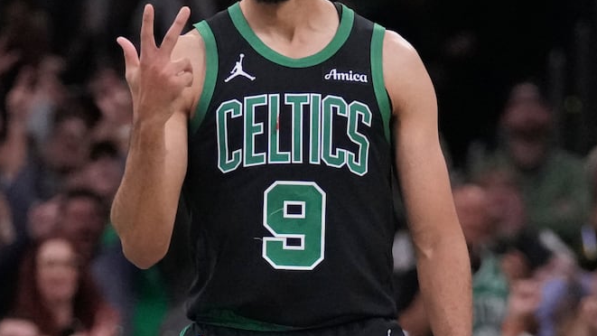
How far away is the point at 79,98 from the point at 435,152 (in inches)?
556

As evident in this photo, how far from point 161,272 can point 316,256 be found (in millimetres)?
11086

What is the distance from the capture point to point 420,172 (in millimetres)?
10224

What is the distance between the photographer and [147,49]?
30.5 ft

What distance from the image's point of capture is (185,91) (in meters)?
10.1

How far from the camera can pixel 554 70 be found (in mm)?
27437

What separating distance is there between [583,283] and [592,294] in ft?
2.21

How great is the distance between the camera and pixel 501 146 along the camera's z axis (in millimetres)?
24614

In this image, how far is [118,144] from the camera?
2247cm

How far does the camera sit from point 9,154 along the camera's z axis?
2251cm

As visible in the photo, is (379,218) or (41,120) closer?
(379,218)

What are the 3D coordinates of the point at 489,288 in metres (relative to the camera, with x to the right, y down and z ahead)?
(0.92, 0.58, 20.89)

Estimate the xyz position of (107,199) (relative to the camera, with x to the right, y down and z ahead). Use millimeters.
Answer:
(-955, 155, 21597)

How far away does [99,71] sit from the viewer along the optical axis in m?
25.1

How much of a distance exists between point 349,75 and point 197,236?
0.53 metres

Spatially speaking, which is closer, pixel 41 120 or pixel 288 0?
pixel 288 0

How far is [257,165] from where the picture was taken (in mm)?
10039

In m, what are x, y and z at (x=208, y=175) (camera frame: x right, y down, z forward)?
(-0.21, 0.02, 10.11)

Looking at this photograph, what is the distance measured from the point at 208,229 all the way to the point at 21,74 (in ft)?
45.0

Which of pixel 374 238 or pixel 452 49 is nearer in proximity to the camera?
pixel 374 238

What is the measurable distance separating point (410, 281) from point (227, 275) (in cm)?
1068
